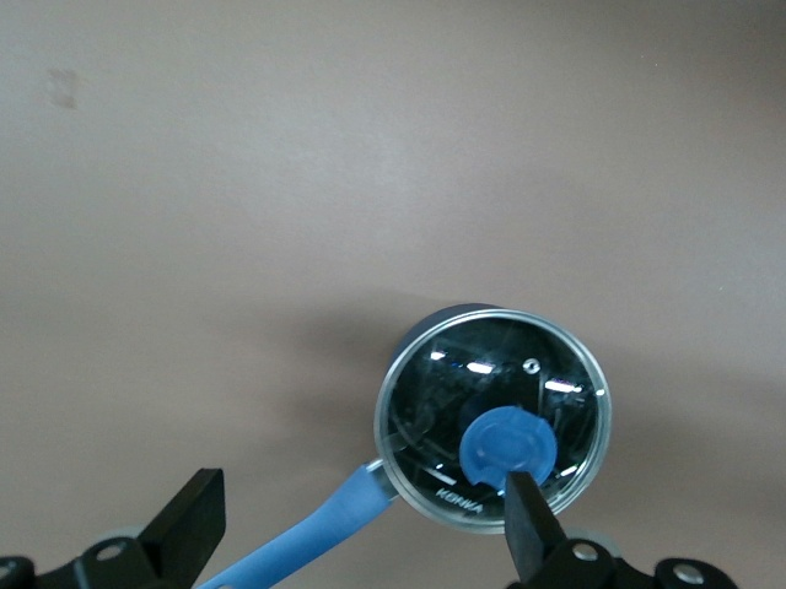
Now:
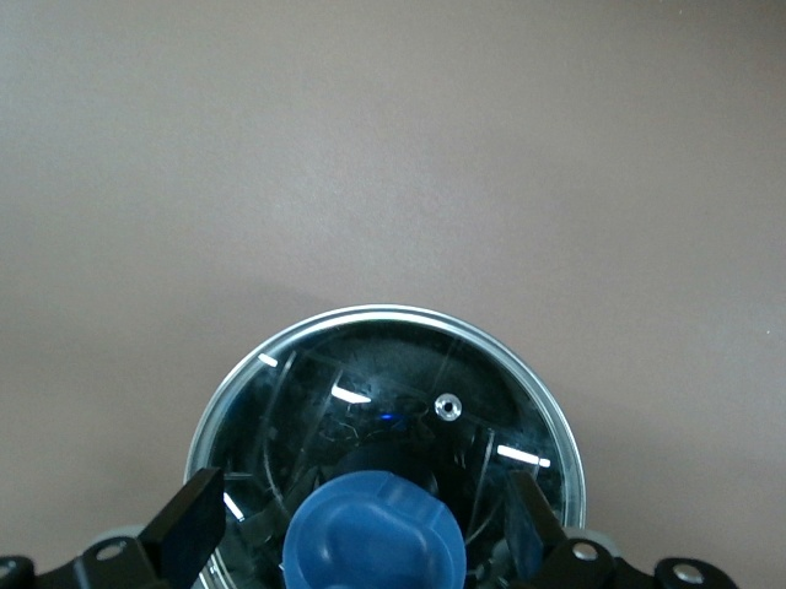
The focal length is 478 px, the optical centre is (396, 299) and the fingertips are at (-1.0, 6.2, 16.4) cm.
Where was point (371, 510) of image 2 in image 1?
[503, 427]
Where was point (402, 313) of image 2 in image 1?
[498, 313]
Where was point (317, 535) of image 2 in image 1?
[476, 444]
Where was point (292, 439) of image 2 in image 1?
[438, 394]
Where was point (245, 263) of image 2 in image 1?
[362, 276]
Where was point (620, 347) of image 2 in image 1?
[623, 308]
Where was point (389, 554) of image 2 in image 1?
[513, 448]
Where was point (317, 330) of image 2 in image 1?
[445, 329]
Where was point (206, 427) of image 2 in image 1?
[386, 393]
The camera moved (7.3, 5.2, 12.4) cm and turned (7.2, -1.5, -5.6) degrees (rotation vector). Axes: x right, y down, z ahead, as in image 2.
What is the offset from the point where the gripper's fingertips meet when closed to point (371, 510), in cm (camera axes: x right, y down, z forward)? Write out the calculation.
Match in image 1: (503, 427)
Lens distortion: small
Corrected for the turn = (503, 427) rotated by (-7.2, 1.5, 5.6) degrees = (505, 506)
Parallax in x = 505 - 371 = 134 px
Pixels from centre = 505 - 396 = 109 px
Depth = (focal length * move right - pixels from centre * move ahead) / parallax = (478 * 7.3 - 109 * 12.4) / 134 = (3489.4 - 1351.6) / 134 = 2137.8 / 134 = 16.0 cm
Right of the camera = (x - centre x) * depth / focal length = (371 - 396) * 16.0 / 478 = -0.8 cm
Down from the camera = (y - centre y) * depth / focal length = (510 - 299) * 16.0 / 478 = 7.1 cm
Offset = (right, down, depth) - fingertips = (-0.8, 7.1, 16.0) - (-1.0, 6.2, 16.4) = (0.2, 0.9, -0.4) cm
Between the fingers? yes
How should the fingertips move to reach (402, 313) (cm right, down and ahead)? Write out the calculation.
Match in image 1: (498, 313)
Lens distortion: small
Corrected for the turn = (498, 313) rotated by (-7.2, 1.5, 5.6) degrees = (508, 385)
Parallax in x = 508 - 402 = 106 px
Pixels from centre = 508 - 396 = 112 px
Depth = (focal length * move right - pixels from centre * move ahead) / parallax = (478 * 7.3 - 112 * 12.4) / 106 = (3489.4 - 1388.8) / 106 = 2100.6 / 106 = 19.8 cm
Right of the camera = (x - centre x) * depth / focal length = (402 - 396) * 19.8 / 478 = 0.2 cm
Down from the camera = (y - centre y) * depth / focal length = (313 - 299) * 19.8 / 478 = 0.6 cm
Offset = (right, down, depth) - fingertips = (0.2, 0.6, 19.8) - (-1.0, 6.2, 16.4) = (1.2, -5.6, 3.4) cm
Between the fingers? no
